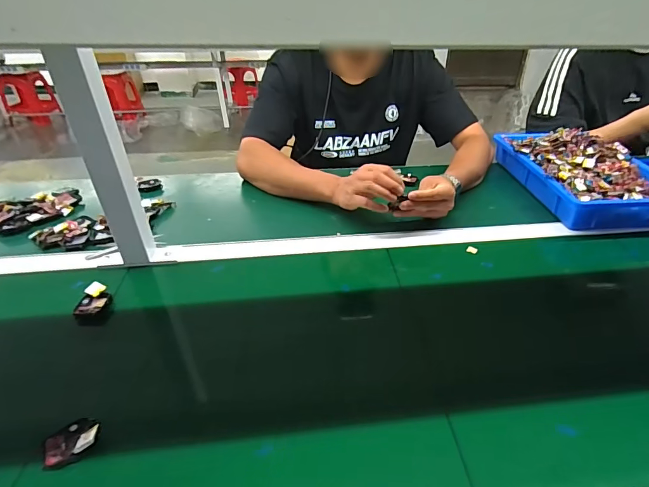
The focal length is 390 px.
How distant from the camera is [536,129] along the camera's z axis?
1072mm

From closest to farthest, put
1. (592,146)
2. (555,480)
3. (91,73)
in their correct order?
(555,480) → (91,73) → (592,146)

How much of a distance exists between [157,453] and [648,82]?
4.554ft

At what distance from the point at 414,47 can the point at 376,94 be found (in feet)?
0.43

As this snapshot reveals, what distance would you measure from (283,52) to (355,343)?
30.72 inches

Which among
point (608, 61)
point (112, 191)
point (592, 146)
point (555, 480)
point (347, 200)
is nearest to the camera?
point (555, 480)

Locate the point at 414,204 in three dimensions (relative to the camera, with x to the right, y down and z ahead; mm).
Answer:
(154, -66, 652)

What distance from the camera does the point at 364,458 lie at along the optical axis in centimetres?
37.6

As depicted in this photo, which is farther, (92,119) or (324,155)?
(324,155)

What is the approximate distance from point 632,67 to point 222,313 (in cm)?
127.5

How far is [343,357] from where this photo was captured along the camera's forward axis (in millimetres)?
1138

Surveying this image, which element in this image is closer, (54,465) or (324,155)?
(54,465)

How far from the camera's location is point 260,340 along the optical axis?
1087 mm

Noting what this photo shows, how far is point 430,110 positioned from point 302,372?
2.540 ft

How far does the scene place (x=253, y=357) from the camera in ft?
3.53

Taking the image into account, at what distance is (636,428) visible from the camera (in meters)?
0.39

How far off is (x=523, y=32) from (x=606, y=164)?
653 millimetres

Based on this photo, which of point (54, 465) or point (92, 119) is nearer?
point (54, 465)

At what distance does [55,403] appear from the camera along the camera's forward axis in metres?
0.74

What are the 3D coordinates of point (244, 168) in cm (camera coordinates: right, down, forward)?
(-16.2, -15.3, 82.2)

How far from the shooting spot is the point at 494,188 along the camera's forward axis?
81.3 cm

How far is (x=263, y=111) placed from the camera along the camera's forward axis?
0.85m

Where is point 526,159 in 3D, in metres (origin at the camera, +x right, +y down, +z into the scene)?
(0.425, -0.176, 0.792)
